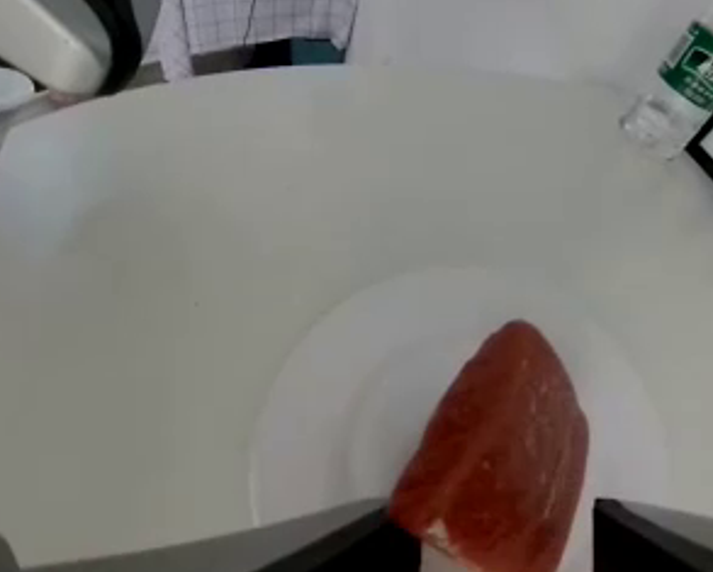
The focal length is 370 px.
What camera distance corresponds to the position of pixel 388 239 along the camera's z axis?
0.171 metres

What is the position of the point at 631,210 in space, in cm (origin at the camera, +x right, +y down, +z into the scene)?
(18.2, -5.8, 20.2)

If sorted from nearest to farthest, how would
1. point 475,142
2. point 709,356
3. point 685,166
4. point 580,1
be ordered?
point 709,356 → point 475,142 → point 685,166 → point 580,1

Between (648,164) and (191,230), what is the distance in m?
0.334

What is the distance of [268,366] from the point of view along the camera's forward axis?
5.41 inches

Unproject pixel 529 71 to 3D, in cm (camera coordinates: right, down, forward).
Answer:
(25.1, -36.2, 51.7)

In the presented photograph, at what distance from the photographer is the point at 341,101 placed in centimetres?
23.4

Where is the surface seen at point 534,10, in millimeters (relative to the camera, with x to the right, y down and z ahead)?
(238, -452, 475)

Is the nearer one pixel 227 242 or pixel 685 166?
pixel 227 242

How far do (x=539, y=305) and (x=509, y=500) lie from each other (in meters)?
0.102

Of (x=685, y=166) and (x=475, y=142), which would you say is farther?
(x=685, y=166)

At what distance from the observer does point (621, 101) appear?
314 millimetres

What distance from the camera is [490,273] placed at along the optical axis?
161 mm

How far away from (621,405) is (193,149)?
244mm

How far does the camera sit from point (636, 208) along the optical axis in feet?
0.671

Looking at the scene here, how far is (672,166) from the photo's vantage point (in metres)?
0.250

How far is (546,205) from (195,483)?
212mm

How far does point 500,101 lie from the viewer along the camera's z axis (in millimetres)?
260

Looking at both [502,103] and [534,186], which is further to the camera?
[502,103]

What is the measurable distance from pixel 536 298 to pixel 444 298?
46mm

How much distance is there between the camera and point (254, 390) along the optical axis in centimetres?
13.2

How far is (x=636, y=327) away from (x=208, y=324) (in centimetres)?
19.6

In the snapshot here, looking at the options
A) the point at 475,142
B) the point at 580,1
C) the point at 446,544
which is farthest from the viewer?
the point at 580,1
